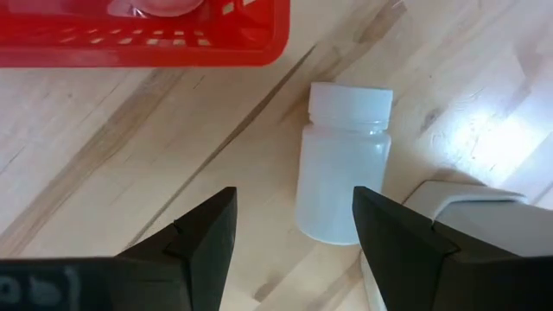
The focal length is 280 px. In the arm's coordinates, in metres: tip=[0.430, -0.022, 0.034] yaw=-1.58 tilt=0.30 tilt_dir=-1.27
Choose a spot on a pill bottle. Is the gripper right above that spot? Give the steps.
Pill bottle: pixel (342, 160)
Spot straight below the gripper: (271, 168)
Error right in the image ≈ 0.021 m
Error up in the image ≈ 0.012 m
Image right, in the arm's axes = (cos(yaw), sin(yaw)) = (cos(-1.58), sin(-1.58)) = (-0.009, -1.000)
Image up, in the arm's axes = (-sin(yaw), cos(yaw)) = (1.000, -0.009)
Move = error right × image right + error up × image up = 0.021 × (-0.009, -1.000) + 0.012 × (1.000, -0.009) = (0.012, -0.021) m
Goal = tip + move = (0.430, -0.022) + (0.012, -0.021) = (0.442, -0.043) m
Length of the move = √(0.012² + (-0.021)²) = 0.024 m
Lined up (within 0.02 m)? 0.024 ≥ 0.02, so no
